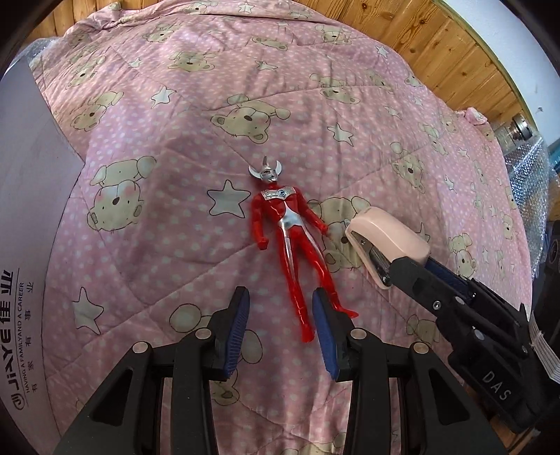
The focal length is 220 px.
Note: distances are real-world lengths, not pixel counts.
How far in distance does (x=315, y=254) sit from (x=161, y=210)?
0.103 meters

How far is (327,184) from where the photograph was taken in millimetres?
160

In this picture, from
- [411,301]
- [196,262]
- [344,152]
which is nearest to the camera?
[196,262]

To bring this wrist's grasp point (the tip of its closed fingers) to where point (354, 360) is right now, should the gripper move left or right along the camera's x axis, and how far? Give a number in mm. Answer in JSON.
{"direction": "right", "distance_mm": 28}

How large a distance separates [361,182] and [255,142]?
94mm

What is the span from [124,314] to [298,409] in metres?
0.127

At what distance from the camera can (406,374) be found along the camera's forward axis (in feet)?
0.200

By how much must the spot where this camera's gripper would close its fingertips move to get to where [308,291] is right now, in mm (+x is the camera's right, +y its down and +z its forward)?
(19, -1, 2)

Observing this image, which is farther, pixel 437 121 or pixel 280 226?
pixel 437 121

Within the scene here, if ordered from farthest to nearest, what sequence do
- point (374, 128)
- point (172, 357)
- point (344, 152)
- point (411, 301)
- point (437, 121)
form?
1. point (437, 121)
2. point (374, 128)
3. point (344, 152)
4. point (411, 301)
5. point (172, 357)

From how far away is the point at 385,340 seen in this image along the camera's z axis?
0.446 ft

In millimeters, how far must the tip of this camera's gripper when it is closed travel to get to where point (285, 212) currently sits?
50

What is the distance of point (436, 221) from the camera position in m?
0.186

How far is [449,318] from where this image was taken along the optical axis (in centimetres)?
7.9

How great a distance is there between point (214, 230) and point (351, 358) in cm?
10.5

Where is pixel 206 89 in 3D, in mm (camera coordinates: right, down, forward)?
(-72, -145, 164)

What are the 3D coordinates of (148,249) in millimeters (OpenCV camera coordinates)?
(-82, 8, 116)

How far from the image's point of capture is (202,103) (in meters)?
0.157

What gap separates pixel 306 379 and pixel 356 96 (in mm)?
298

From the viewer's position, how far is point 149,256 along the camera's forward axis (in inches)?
4.53

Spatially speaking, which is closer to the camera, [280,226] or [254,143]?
[280,226]

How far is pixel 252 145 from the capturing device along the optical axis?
0.155 metres

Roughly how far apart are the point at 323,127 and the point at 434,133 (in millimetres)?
231

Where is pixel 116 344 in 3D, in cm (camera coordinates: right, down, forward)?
(-10.2, 6.7, 9.3)

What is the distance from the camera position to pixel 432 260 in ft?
0.418

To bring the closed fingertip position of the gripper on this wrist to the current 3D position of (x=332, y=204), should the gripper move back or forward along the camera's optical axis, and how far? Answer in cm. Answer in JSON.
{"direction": "forward", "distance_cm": 2.5}

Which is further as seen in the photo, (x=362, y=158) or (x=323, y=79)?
(x=323, y=79)
